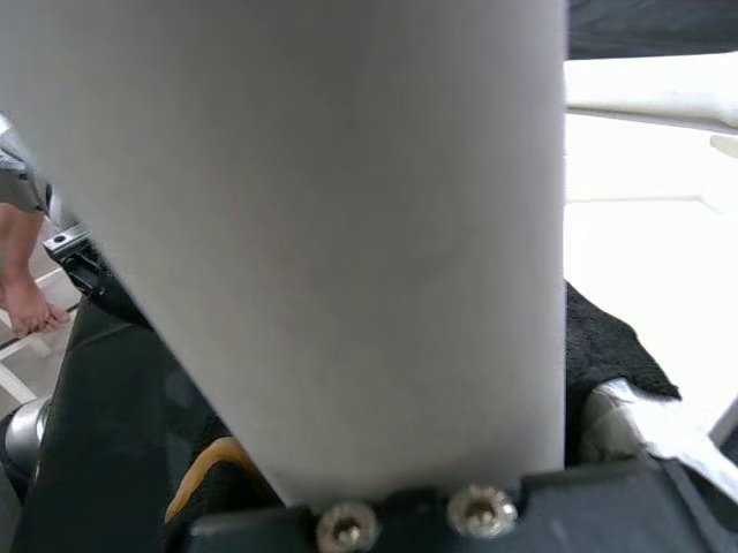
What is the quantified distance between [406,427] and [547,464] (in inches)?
1.00

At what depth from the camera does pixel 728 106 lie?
0.920ft

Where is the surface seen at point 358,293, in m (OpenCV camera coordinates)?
(-0.001, 0.002, 0.049)

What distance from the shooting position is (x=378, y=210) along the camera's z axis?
0.045m

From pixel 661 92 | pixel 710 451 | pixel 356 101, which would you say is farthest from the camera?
pixel 661 92

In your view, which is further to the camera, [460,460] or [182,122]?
[460,460]

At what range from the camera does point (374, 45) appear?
38 mm

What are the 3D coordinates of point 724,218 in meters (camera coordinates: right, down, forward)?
(0.212, -0.031, 0.277)

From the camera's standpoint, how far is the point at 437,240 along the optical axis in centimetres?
4.8

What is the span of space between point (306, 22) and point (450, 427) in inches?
1.98

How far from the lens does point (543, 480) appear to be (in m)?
0.058

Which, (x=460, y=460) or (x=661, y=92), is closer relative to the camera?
(x=460, y=460)

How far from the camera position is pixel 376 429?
6.0 centimetres

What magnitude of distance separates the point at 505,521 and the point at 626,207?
11.58 inches

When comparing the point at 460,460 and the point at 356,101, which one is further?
the point at 460,460

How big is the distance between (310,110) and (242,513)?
53 millimetres

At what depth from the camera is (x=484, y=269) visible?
52 millimetres

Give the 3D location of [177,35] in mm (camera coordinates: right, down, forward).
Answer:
(-15, -19, 36)

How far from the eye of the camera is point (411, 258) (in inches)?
1.89

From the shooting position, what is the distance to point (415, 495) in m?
0.067

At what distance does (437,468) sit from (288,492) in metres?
0.023

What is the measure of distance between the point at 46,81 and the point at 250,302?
27 mm

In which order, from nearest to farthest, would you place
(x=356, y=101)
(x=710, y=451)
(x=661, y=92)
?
1. (x=356, y=101)
2. (x=710, y=451)
3. (x=661, y=92)
